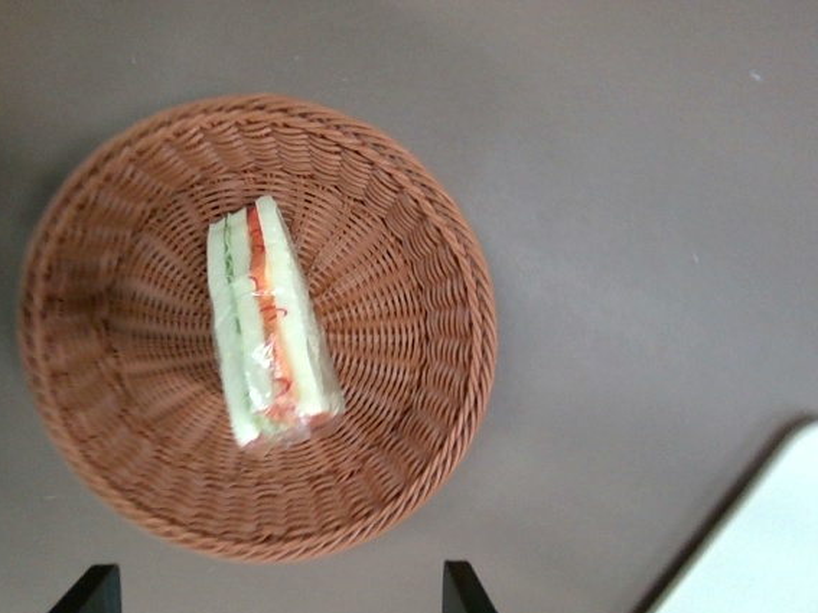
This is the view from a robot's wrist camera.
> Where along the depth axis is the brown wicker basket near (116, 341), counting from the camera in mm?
Maybe 372 mm.
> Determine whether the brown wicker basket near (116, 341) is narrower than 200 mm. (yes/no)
no
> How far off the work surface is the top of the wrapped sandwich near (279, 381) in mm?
It reaches 91 mm.
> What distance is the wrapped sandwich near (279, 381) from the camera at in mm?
Its depth is about 314 mm.
